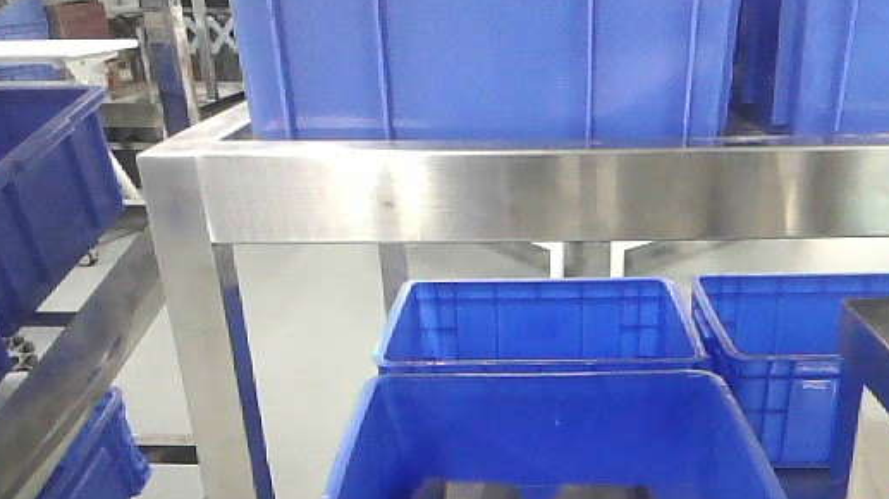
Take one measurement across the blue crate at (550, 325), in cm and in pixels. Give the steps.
Real span ≈ 42.8 cm
Edge pixels: (385, 328), (688, 324)
Span in pixels = √((688 − 385)² + (328 − 324)²) = 303 px
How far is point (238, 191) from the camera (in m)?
0.54
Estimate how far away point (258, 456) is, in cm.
64.2
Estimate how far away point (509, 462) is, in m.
1.07
